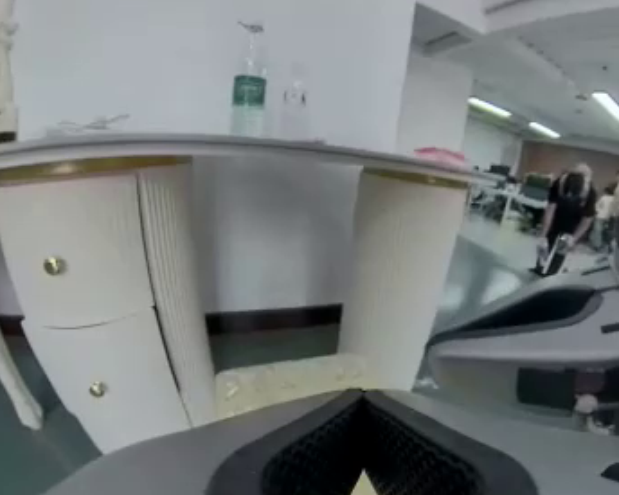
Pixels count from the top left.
What's the depth of the spot at (292, 395) in this frame? In millimetres, please. Digits only.
386
What's the depth of the spot at (146, 182) in this frame? In millimetres, please. Digits only.
387
What's the depth of the spot at (385, 276) in this frame? In millimetres, please. Digits only.
630
What's the depth of the spot at (202, 252) in this frame? In millimetres, please. Digits only.
939
What's the depth of the spot at (175, 369) in this frame? In millimetres, please. Digits only.
501
